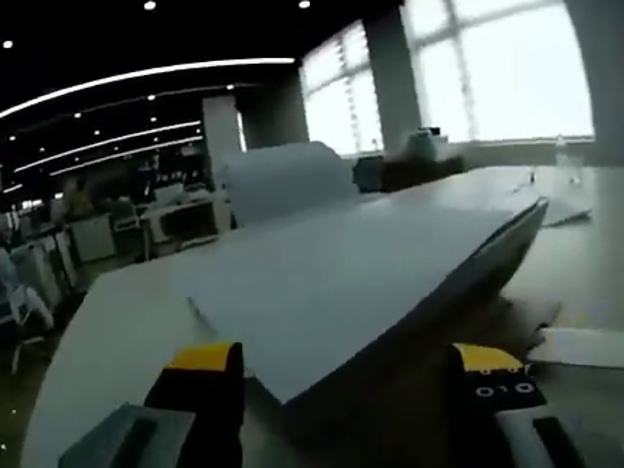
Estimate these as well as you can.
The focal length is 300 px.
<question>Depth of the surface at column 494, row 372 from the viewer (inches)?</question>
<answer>Around 3.0 in</answer>
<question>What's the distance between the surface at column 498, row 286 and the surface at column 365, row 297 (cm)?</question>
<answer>Around 25.1 cm</answer>
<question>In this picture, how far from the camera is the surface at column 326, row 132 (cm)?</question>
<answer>Around 434.1 cm</answer>
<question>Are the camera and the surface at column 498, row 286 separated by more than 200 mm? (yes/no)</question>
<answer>Yes</answer>
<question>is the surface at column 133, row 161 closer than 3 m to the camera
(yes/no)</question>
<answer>No</answer>
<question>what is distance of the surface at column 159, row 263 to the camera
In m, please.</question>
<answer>Around 0.912 m</answer>
